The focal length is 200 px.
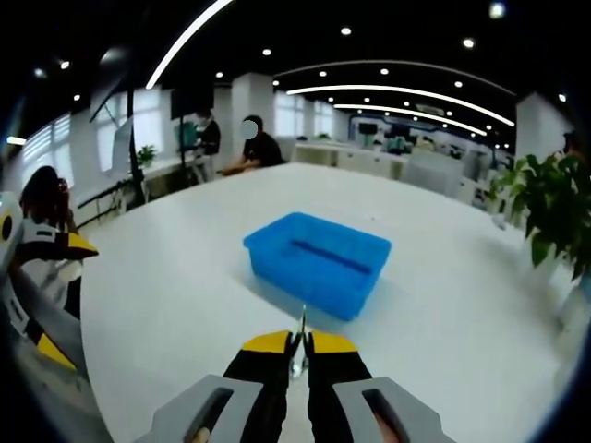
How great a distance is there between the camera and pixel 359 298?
0.182 metres

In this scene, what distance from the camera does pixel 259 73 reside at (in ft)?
9.867

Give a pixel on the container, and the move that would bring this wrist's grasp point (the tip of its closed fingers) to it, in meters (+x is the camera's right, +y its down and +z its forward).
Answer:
(318,259), offset (0.027, -0.022, 0.180)

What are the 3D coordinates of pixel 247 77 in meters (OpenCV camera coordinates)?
(-1.024, -3.210, 2.902)

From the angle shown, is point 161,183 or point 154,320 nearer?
point 154,320

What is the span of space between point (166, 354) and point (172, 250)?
0.224 metres

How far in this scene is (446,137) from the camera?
337.5 cm

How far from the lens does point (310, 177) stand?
0.808 m

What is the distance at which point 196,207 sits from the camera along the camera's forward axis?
517 millimetres

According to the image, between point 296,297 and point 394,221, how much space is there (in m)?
0.345

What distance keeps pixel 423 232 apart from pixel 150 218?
2.430 ft

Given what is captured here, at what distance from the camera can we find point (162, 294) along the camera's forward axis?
0.732 ft

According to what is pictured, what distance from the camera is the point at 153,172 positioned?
1.502 m

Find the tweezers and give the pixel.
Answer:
(301, 342)

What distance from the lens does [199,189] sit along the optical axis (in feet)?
2.246

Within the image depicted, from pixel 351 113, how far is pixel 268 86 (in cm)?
259.7

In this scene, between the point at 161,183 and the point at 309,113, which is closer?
the point at 161,183

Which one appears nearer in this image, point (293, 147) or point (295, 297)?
point (295, 297)

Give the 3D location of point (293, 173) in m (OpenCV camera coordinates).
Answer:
(-0.024, -0.281, 0.871)
